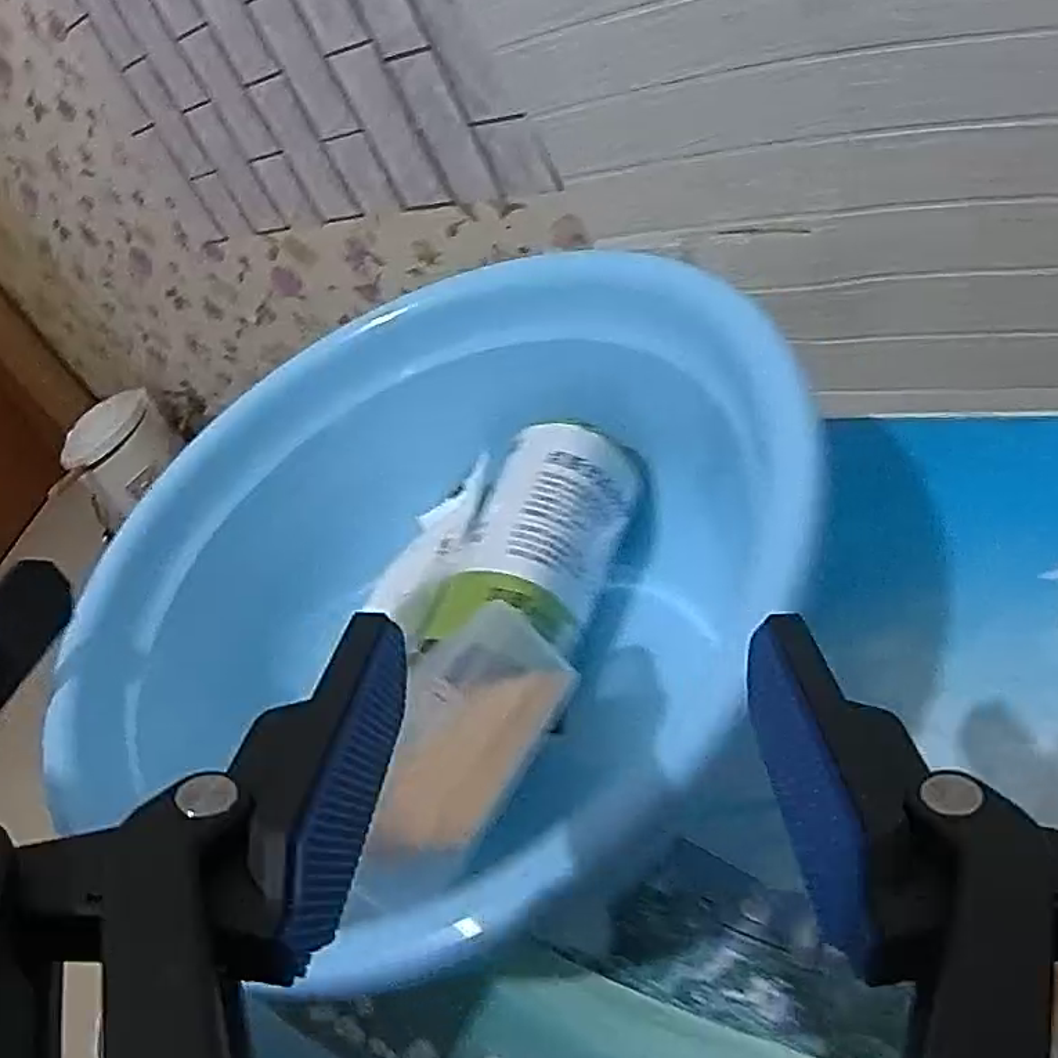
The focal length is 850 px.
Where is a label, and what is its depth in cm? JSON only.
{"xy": [560, 506], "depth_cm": 28.0}
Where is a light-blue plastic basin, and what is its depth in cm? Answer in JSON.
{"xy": [215, 606], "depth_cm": 30.0}
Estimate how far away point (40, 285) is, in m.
1.622
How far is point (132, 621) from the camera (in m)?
0.269
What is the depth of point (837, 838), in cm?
7.7
